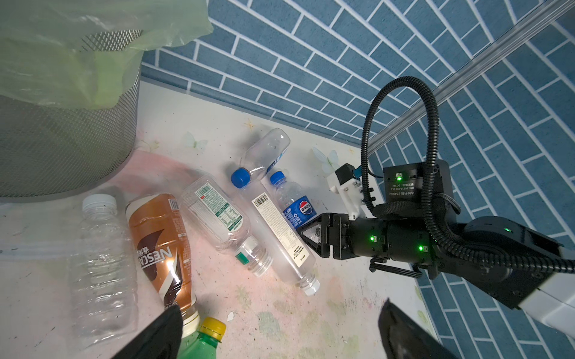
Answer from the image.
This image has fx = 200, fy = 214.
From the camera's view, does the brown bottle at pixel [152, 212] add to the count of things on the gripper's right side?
No
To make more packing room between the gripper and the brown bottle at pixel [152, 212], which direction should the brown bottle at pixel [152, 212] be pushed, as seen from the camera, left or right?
Left
